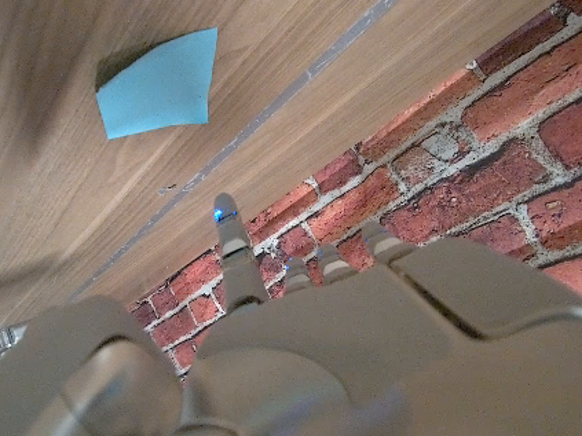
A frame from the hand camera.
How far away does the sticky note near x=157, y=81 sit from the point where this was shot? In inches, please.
It's roughly 7.1 inches from the lens.
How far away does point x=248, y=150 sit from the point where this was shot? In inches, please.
It's roughly 13.6 inches from the lens.
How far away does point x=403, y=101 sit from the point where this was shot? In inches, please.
It's roughly 18.1 inches from the lens.
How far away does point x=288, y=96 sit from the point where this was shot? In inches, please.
It's roughly 11.4 inches from the lens.
